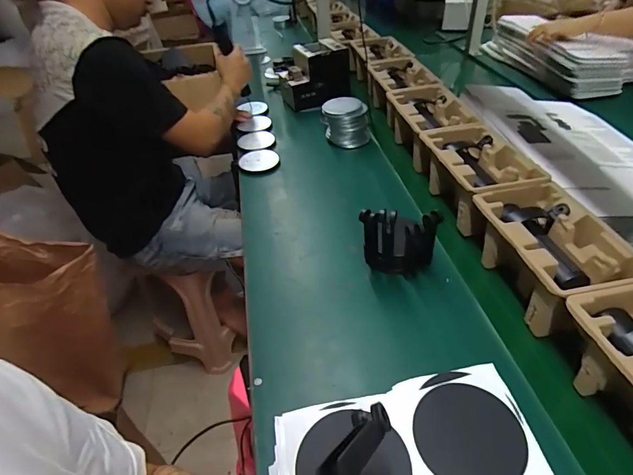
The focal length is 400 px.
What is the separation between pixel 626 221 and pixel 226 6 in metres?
1.52

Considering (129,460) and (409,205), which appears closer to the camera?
(129,460)

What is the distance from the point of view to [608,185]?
2.141ft

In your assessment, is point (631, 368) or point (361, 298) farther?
point (361, 298)

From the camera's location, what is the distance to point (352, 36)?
137.5 centimetres

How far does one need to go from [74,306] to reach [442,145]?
35.76 inches

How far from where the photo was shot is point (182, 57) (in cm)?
146.3

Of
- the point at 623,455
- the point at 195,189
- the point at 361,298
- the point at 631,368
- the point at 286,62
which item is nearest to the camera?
the point at 631,368

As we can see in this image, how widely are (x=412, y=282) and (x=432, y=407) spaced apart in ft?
0.94

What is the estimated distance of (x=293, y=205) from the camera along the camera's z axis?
0.90 m

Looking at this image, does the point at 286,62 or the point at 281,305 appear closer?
the point at 281,305

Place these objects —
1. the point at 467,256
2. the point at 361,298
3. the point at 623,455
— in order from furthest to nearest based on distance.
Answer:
the point at 467,256 > the point at 361,298 > the point at 623,455

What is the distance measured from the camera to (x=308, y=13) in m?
1.83

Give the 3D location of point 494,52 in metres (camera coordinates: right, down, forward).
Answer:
(0.605, -0.628, 1.347)

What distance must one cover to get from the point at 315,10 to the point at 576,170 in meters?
1.58

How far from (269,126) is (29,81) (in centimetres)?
76.0

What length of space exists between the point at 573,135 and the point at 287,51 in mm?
1294

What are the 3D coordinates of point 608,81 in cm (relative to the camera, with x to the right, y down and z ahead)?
(77.1, -41.2, 104.3)

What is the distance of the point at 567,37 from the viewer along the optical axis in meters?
1.12

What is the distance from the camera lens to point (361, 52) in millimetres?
1266

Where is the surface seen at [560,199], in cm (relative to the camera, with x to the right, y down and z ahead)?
(37.7, -5.8, 61.1)

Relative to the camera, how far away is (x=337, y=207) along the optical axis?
89.5cm

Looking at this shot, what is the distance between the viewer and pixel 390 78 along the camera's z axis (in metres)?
1.02
